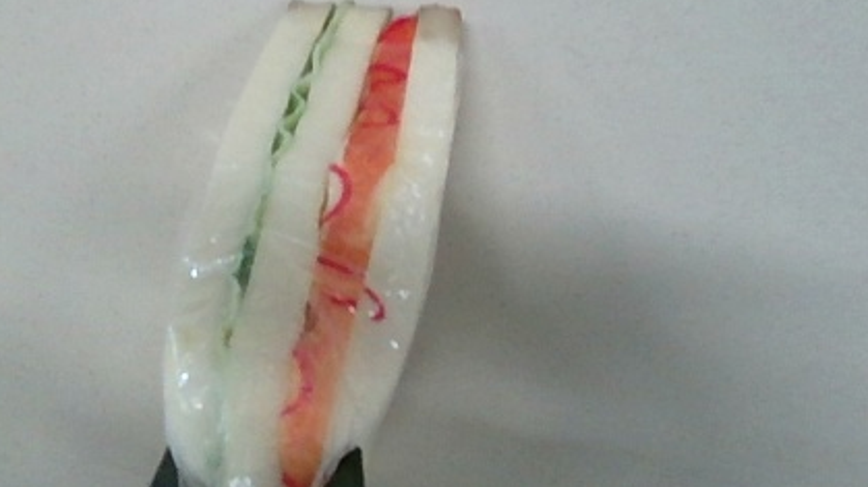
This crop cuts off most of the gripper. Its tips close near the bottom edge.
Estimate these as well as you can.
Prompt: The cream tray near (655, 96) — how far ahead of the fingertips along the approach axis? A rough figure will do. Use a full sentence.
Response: Ignoring sideways offset, the cream tray near (655, 96) is ahead of the fingertips along the gripper's axis by 0.06 m.

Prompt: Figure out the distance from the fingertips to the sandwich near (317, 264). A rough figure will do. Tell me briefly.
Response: Distance from the fingertips to the sandwich near (317, 264): 0.05 m.

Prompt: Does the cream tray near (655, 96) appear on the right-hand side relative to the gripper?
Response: Yep

